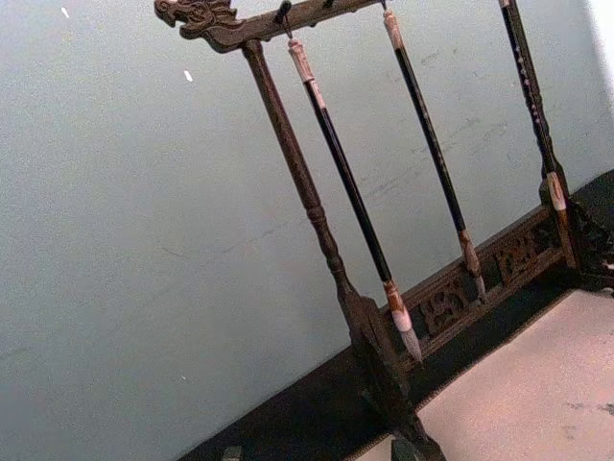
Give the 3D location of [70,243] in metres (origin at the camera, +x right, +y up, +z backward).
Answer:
(-0.218, -0.017, -0.343)

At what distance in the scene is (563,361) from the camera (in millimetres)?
303

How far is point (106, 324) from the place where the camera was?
1.195ft

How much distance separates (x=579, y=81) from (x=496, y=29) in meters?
0.167

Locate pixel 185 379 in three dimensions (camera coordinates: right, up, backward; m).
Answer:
(-0.130, -0.164, -0.399)

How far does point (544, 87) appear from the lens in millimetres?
510

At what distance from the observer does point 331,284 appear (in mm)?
441

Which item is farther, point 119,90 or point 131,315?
point 131,315

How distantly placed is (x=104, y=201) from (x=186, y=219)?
0.247 ft

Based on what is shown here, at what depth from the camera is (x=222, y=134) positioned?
0.374 m

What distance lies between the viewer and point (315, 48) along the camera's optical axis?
392 mm

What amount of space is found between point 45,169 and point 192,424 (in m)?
0.297

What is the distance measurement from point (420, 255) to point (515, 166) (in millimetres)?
186

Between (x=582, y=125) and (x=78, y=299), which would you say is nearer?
(x=78, y=299)

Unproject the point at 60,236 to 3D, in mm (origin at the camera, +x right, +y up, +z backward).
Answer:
(-224, -11, -339)

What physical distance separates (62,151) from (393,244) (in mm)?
359

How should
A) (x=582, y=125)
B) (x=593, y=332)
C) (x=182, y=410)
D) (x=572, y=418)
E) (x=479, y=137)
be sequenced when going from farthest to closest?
(x=582, y=125), (x=479, y=137), (x=182, y=410), (x=593, y=332), (x=572, y=418)

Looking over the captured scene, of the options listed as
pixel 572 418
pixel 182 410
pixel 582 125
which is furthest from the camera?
pixel 582 125

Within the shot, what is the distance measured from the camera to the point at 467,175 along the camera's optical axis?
486 millimetres

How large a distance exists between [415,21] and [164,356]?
459 millimetres

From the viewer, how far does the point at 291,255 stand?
1.374 feet

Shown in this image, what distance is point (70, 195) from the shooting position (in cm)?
33.7

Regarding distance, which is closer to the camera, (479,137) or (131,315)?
(131,315)
